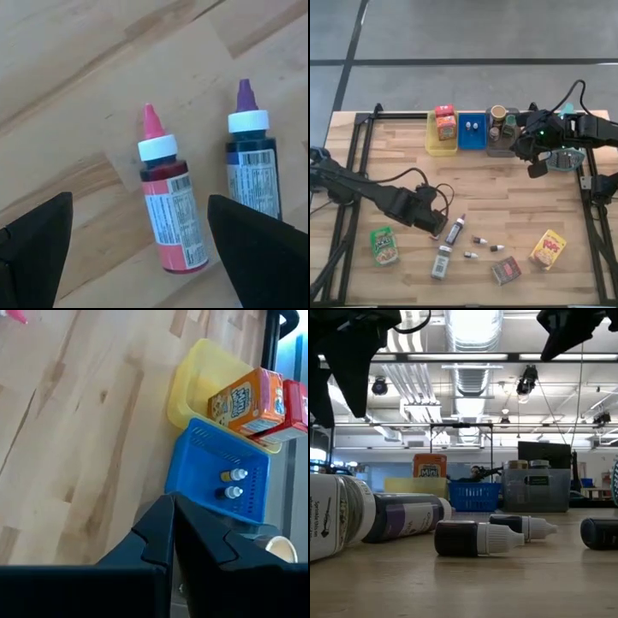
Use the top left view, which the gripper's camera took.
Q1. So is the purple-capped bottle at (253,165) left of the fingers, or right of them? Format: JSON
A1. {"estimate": "right"}

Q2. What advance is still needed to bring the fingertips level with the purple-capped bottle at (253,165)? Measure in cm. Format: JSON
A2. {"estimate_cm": 8.1}

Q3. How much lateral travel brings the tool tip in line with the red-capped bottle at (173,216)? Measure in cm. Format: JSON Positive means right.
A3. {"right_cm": 2.8}

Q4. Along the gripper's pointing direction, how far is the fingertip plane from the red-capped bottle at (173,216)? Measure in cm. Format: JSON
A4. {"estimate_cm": 6.6}

